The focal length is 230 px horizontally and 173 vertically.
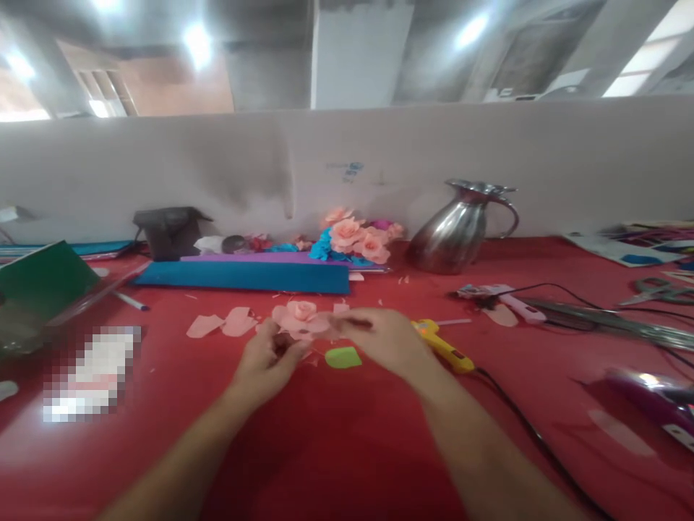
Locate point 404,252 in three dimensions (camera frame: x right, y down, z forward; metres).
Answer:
(0.141, -0.027, 0.641)

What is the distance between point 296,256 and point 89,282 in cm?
49.2

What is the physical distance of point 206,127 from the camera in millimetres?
444

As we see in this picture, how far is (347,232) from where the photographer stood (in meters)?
0.514

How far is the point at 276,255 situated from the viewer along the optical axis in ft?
1.871

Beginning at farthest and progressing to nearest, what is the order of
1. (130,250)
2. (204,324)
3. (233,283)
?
(130,250), (233,283), (204,324)

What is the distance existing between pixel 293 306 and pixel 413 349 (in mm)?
131

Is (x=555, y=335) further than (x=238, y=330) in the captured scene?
Yes

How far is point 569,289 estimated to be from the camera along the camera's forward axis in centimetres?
61.8

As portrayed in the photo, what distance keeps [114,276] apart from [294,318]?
1.782 feet

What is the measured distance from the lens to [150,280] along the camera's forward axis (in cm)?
43.8

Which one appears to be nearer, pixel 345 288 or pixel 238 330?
pixel 238 330

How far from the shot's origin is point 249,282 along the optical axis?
0.472 m

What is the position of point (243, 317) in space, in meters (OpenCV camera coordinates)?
(-0.192, 0.142, 0.395)

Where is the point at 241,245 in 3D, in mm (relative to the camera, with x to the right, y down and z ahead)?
(-287, -53, 578)

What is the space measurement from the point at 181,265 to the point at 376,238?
460 mm

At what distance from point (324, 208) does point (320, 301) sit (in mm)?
316

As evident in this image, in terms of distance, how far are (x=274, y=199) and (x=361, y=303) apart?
385 mm

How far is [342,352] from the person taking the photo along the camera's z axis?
0.357m

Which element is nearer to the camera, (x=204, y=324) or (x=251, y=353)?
(x=251, y=353)

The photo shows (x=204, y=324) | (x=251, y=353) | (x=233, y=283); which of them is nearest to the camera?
(x=251, y=353)

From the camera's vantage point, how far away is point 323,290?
49.7 centimetres

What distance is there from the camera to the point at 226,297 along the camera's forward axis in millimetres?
435
